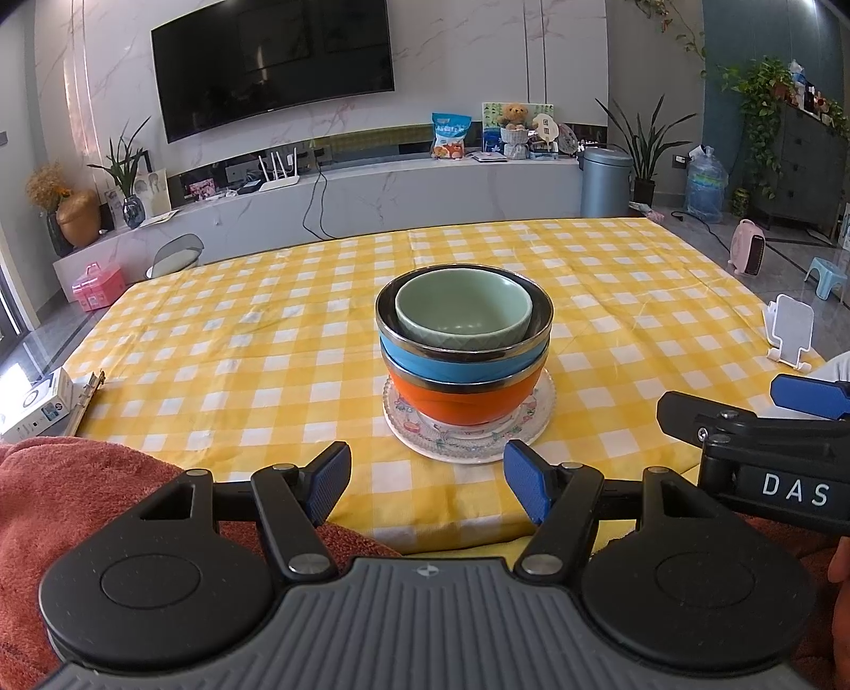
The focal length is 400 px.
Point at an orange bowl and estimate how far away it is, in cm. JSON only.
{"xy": [470, 408], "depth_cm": 25.8}
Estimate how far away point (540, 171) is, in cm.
173.2
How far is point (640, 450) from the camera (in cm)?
29.0
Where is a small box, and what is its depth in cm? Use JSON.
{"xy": [99, 288], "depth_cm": 154.4}
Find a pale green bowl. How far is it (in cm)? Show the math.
Location: (444, 308)
Opposite edges: (396, 309), (531, 309)
Apparent size = 531 − 396 = 135 px
True size ≈ 9.5 cm
Depth = focal length × true size / apparent size = 400 × 9.5 / 135 = 28.1 cm
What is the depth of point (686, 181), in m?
2.026
